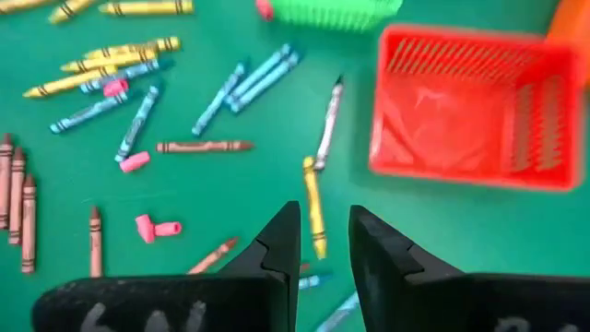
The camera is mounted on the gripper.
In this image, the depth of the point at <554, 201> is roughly 26.5 cm.
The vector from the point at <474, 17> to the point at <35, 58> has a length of 43.1 cm.
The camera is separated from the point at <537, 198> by 26.5 cm.
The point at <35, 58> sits 29.3 cm from the camera.
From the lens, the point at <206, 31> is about 29.2 cm away.
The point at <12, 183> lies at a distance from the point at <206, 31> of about 23.0 cm.
